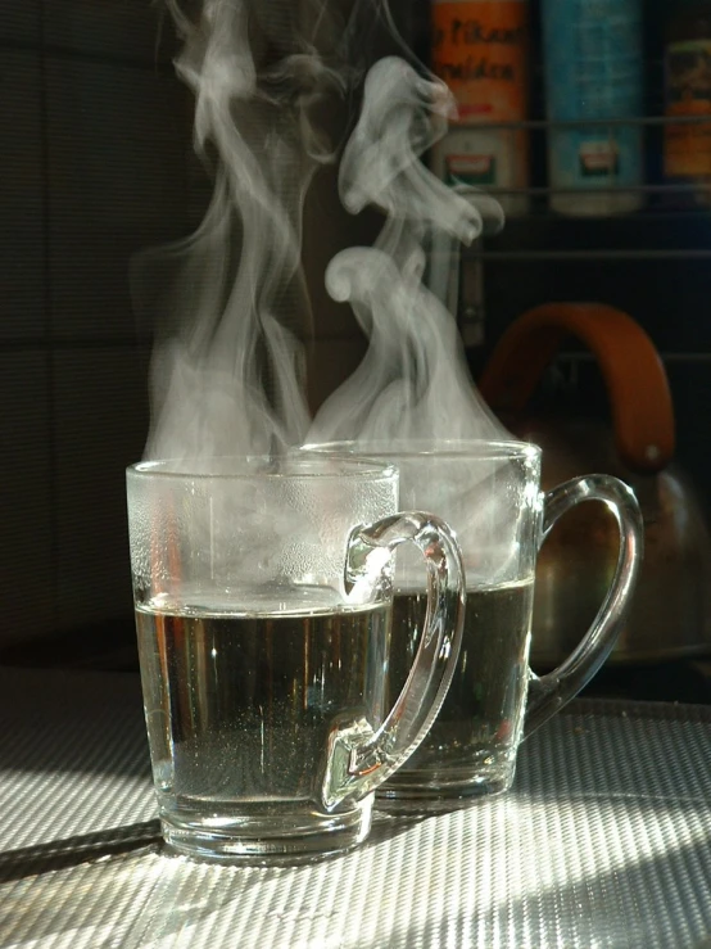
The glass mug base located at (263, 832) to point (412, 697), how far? 0.056 meters
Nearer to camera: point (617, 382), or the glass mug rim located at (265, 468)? The glass mug rim located at (265, 468)
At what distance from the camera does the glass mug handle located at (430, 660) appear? 0.628 meters
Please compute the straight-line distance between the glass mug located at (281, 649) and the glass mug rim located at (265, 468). 0.070 meters
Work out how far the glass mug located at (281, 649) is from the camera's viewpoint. 0.619 meters
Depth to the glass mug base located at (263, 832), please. 0.626 meters
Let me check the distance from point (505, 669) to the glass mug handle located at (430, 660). 0.064 meters
